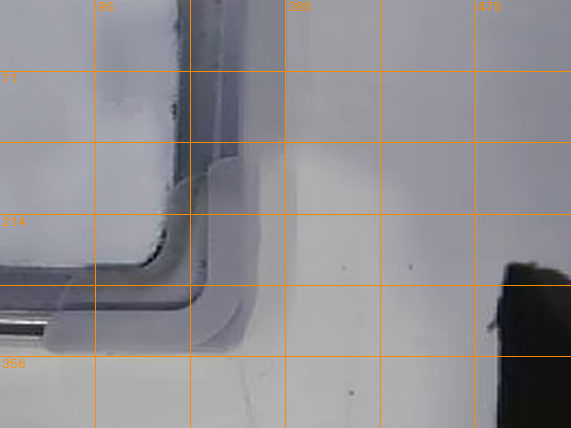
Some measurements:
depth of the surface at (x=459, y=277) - 29 centimetres
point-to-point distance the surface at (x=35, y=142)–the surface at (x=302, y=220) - 7 centimetres
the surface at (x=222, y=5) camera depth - 29 centimetres
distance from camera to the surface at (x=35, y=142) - 28 centimetres
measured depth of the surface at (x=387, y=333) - 29 centimetres
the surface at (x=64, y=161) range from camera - 28 centimetres
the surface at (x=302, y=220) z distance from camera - 29 centimetres
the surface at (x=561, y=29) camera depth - 31 centimetres
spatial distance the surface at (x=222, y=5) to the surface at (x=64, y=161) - 6 centimetres
